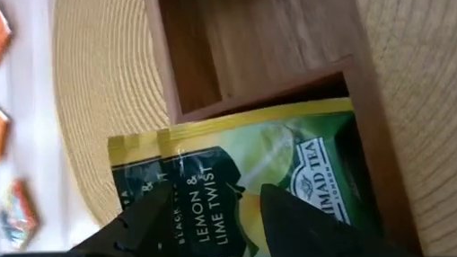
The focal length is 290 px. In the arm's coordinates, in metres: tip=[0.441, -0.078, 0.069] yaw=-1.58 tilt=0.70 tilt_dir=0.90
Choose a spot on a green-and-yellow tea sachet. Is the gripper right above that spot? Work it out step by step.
Green-and-yellow tea sachet: pixel (268, 155)
Where the gripper would land: (221, 195)
Offset right in the picture ≈ 0.015 m
Offset up in the picture ≈ 0.015 m
Picture right, in the arm's axes = (cos(yaw), sin(yaw)) = (cos(-1.58), sin(-1.58)) = (-0.009, -1.000)
Picture up, in the arm's axes = (-sin(yaw), cos(yaw)) = (1.000, -0.009)
Move = offset right * picture right + offset up * picture up = 0.015 * (-0.009, -1.000) + 0.015 * (1.000, -0.009) = (0.015, -0.015) m
Target = tip + move = (0.441, -0.078) + (0.015, -0.015) = (0.456, -0.093) m
Length of the move = sqrt(0.015^2 + (-0.015)^2) = 0.021 m
Lined up (within 0.02 m)? 0.021 >= 0.02, so no
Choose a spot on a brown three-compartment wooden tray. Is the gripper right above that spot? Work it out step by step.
Brown three-compartment wooden tray: pixel (265, 34)
Where the gripper would land: (221, 195)
Offset right in the picture ≈ 0.001 m
Offset up in the picture ≈ 0.079 m
Picture right, in the arm's axes = (cos(yaw), sin(yaw)) = (cos(-1.58), sin(-1.58)) = (-0.009, -1.000)
Picture up, in the arm's axes = (-sin(yaw), cos(yaw)) = (1.000, -0.009)
Move = offset right * picture right + offset up * picture up = 0.001 * (-0.009, -1.000) + 0.079 * (1.000, -0.009) = (0.079, -0.002) m
Target = tip + move = (0.441, -0.078) + (0.079, -0.002) = (0.520, -0.080) m
Length of the move = sqrt(0.079^2 + (-0.002)^2) = 0.079 m
Lined up (within 0.02 m)? 0.079 >= 0.02, so no
